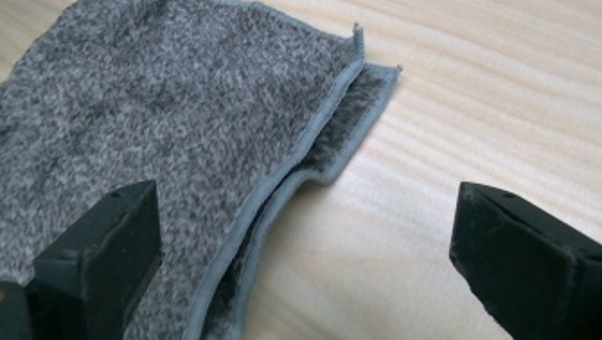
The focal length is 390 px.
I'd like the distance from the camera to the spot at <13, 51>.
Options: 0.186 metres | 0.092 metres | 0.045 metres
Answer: 0.186 metres
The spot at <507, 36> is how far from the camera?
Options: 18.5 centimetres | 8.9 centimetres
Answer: 18.5 centimetres
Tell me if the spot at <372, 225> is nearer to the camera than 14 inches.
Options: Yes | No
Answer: Yes
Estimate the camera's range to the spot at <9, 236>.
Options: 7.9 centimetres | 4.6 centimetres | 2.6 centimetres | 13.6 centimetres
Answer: 13.6 centimetres
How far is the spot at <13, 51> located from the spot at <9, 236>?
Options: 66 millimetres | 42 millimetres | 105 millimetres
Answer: 105 millimetres
